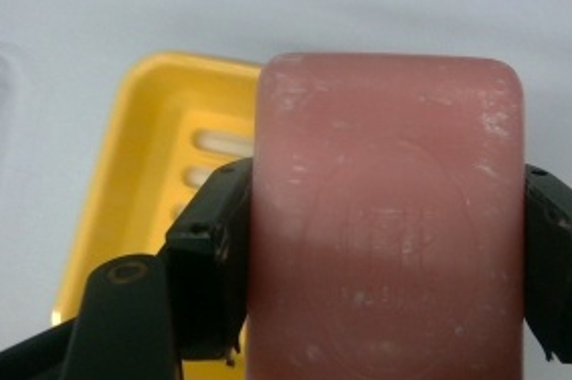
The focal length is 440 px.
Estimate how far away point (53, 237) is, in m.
0.205
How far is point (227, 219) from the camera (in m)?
0.069
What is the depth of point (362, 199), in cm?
7.1
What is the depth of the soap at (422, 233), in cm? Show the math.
Real size ≈ 4.5 cm
Opposite edges: (251, 233), (522, 233)
Apparent size = 522 - 251 = 271 px
Depth = focal length × real size / apparent size = 440 × 4.5 / 271 = 7.3 cm
